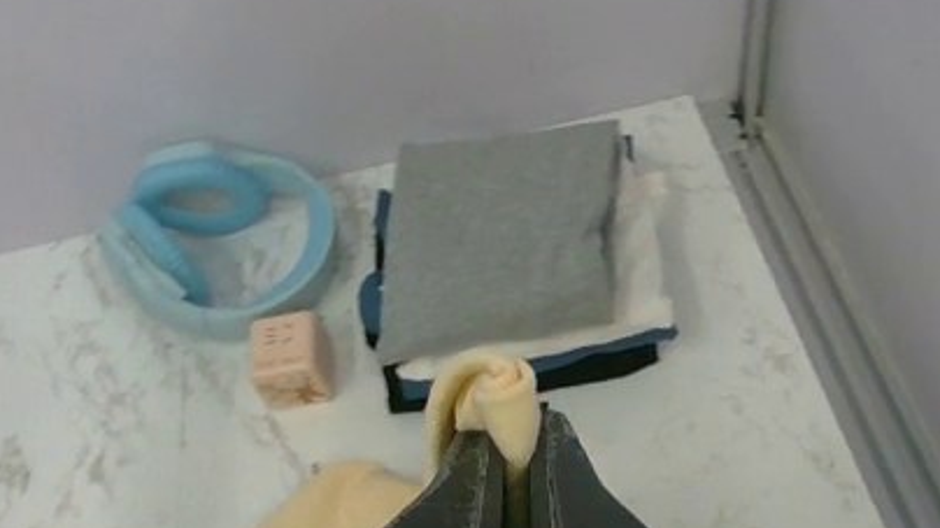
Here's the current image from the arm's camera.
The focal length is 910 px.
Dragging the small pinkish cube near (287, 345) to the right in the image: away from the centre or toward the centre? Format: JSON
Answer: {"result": "toward the centre"}
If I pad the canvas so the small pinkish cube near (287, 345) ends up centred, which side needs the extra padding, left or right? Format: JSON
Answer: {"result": "left"}
